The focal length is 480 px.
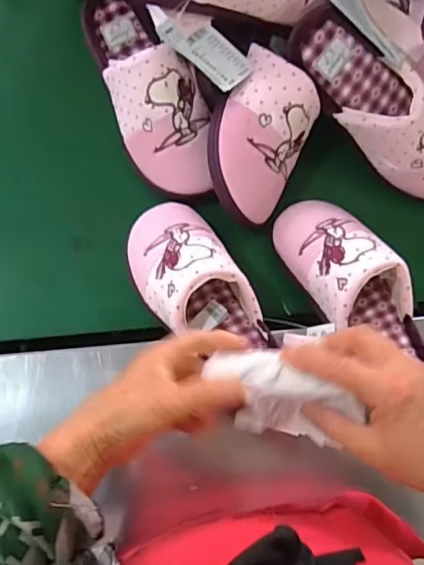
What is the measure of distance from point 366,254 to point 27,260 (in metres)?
0.377

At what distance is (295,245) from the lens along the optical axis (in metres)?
0.506

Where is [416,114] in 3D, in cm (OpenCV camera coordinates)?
(18.6, -15.0, 46.8)

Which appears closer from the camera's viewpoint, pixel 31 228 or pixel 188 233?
pixel 188 233

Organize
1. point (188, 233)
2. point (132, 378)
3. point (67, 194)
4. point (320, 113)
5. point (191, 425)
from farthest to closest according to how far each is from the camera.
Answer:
point (67, 194) > point (320, 113) > point (188, 233) > point (191, 425) > point (132, 378)

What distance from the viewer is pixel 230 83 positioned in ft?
1.604

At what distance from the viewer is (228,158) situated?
0.487 meters

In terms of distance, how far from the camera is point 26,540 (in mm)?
264

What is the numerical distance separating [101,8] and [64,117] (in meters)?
0.118

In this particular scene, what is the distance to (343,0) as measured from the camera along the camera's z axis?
49.1 cm

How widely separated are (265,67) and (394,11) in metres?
0.139

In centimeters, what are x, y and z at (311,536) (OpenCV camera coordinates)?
(6.4, 16.2, 29.0)

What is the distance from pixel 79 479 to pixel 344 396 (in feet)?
0.591

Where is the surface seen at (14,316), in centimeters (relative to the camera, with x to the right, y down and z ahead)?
(-22.8, 4.2, 55.9)

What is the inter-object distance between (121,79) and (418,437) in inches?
17.02

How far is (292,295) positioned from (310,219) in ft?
0.284

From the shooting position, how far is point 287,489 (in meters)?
0.451

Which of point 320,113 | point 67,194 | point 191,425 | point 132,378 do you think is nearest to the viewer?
point 132,378

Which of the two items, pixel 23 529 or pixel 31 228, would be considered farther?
pixel 31 228

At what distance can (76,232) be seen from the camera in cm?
58.9

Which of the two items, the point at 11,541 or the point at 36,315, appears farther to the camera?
the point at 36,315

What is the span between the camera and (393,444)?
28.3 cm

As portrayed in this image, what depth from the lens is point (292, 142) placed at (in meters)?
0.506
